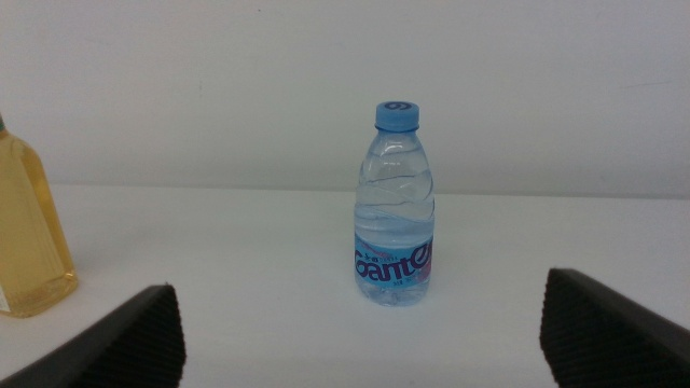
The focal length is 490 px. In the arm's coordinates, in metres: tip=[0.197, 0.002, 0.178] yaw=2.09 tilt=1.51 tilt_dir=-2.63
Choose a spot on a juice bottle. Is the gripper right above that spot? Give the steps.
Juice bottle: pixel (26, 233)
Where the gripper would land: below the image
Error right in the image: about -0.251 m
Error up in the image: about 0.237 m
Image right, in the arm's axes = (cos(yaw), sin(yaw)) = (cos(2.09), sin(2.09)) = (-0.496, 0.868)
Image up, in the arm's axes = (-sin(yaw), cos(yaw)) = (-0.868, -0.496)
Move = error right * image right + error up * image up = -0.251 * (-0.496, 0.868) + 0.237 * (-0.868, -0.496) = (-0.081, -0.335) m
New position = tip + move = (0.197, 0.002) + (-0.081, -0.335) = (0.116, -0.333) m
Length of the move = sqrt((-0.081)^2 + (-0.335)^2) = 0.345 m
Lined up (within 0.02 m)? 0.345 >= 0.02, so no
